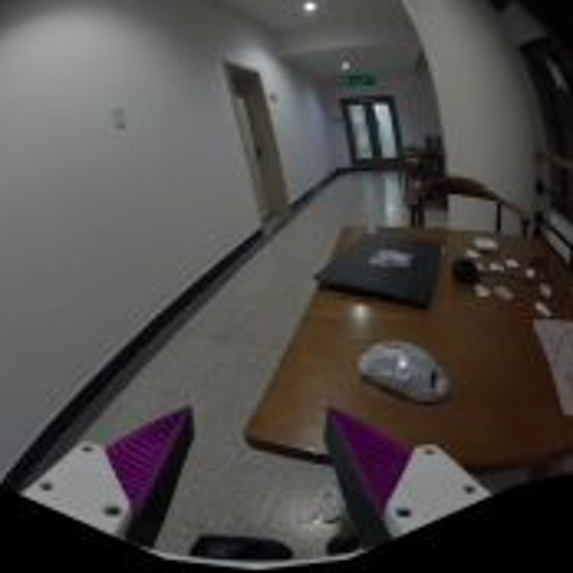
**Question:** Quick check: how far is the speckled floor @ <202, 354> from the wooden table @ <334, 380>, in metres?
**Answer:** ~1.45 m

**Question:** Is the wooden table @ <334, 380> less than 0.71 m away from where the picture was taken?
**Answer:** Yes

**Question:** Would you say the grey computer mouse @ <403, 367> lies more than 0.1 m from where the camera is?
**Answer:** Yes

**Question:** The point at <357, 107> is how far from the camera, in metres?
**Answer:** ~5.67 m

